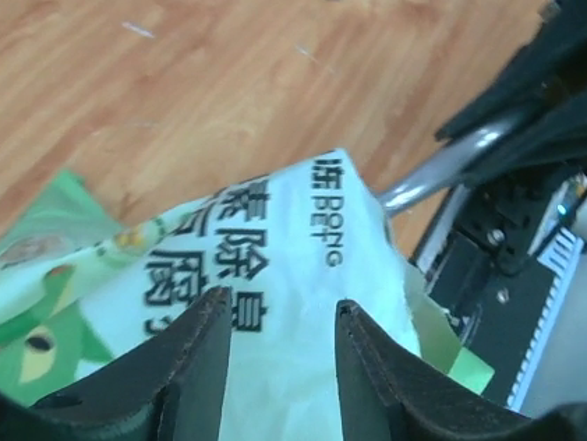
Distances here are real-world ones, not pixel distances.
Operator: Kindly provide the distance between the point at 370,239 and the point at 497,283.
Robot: 26 centimetres.
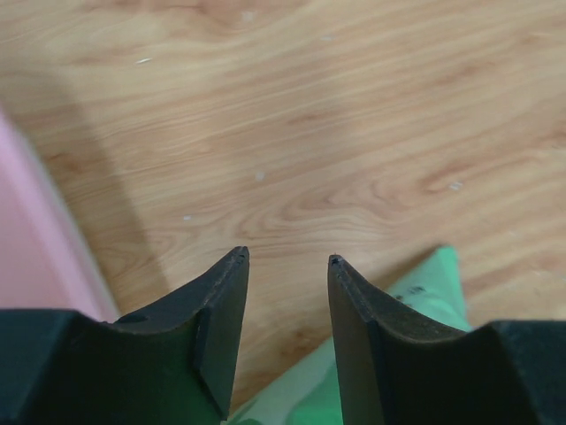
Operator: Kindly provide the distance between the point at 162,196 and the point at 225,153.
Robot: 6 centimetres.
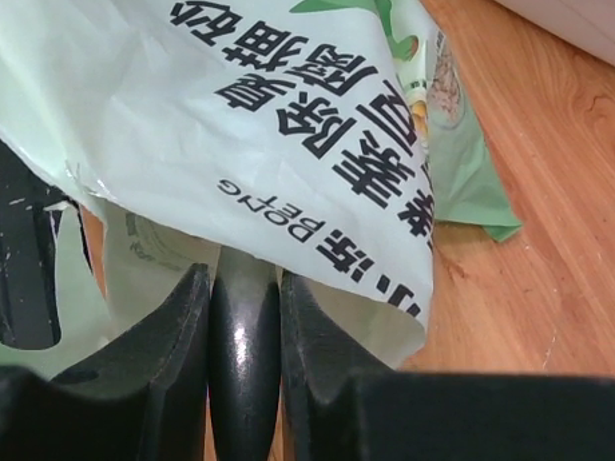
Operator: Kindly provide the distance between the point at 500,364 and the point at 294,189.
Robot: 20 centimetres.
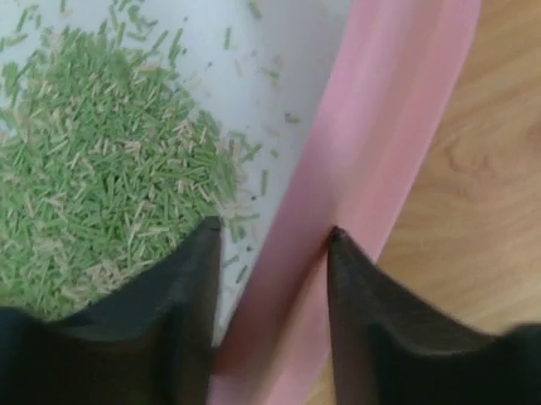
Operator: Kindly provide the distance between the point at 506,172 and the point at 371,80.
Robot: 15 centimetres.
